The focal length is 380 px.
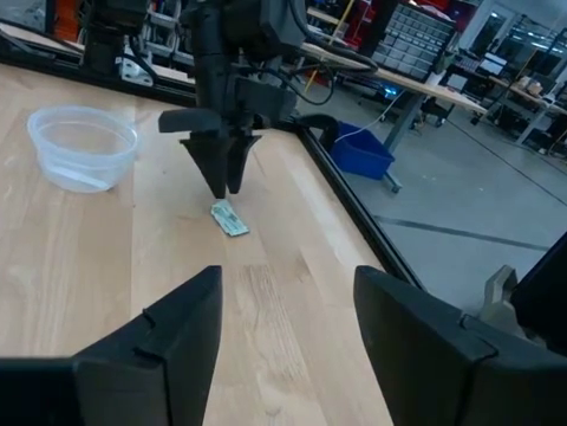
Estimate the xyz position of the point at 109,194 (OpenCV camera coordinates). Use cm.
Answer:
(-18.5, -1.9, 39.0)

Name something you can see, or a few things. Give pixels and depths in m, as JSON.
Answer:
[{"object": "blue bin", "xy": [360, 149], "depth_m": 2.846}]

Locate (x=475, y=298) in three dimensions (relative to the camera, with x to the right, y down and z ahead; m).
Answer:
(1.063, 0.478, 2.212)

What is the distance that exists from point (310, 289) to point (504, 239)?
3.157 m

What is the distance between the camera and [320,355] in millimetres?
335

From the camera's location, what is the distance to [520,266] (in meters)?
2.786

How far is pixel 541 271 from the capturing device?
1941mm

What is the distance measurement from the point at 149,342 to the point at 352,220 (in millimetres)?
508

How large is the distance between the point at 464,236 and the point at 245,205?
8.985 ft

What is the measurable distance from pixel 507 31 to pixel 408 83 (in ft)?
11.704

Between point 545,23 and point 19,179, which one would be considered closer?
point 19,179

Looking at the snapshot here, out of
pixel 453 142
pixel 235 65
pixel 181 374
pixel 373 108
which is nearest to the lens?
pixel 181 374

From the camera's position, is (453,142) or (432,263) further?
(453,142)

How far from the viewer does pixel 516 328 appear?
195.2 centimetres

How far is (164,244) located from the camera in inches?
14.38

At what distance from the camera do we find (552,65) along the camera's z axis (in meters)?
5.136

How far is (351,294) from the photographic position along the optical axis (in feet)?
1.378

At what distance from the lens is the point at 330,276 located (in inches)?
16.92
